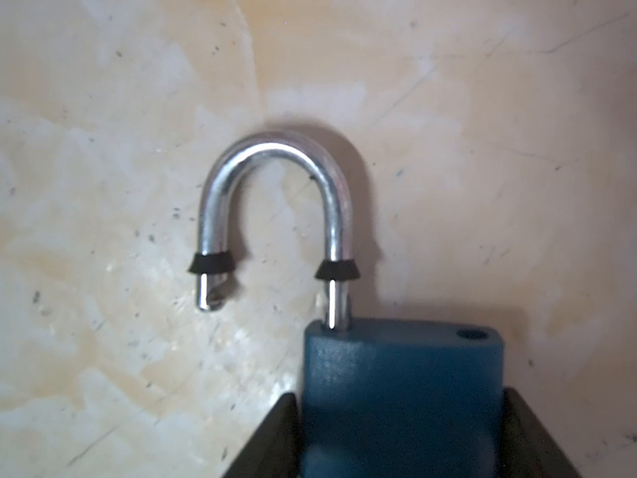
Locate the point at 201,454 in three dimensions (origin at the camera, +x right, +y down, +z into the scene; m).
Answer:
(-0.028, 0.050, 0.114)

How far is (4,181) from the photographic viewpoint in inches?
4.62

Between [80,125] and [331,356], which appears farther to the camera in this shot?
[80,125]

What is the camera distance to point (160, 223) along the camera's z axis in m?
0.11

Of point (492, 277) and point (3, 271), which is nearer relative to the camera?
point (492, 277)

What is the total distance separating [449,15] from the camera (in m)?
0.09

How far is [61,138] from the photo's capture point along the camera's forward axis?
0.11m

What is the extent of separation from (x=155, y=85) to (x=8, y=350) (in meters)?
0.07

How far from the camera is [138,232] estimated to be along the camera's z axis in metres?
0.11

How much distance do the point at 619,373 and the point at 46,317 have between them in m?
0.15

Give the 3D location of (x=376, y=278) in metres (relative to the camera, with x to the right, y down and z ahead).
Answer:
(0.015, 0.009, 0.099)

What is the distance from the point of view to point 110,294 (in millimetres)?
114

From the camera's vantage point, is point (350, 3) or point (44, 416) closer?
point (350, 3)

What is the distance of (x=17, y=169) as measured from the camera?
0.12 meters

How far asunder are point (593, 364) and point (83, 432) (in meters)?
0.13

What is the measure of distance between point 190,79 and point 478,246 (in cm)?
8.2

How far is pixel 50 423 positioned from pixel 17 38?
3.64 inches

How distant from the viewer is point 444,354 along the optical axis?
82 millimetres

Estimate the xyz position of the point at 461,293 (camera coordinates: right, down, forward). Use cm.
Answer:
(3.6, 1.3, 9.5)

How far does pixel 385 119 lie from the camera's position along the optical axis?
9.5 centimetres

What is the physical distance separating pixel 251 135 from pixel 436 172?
46 millimetres
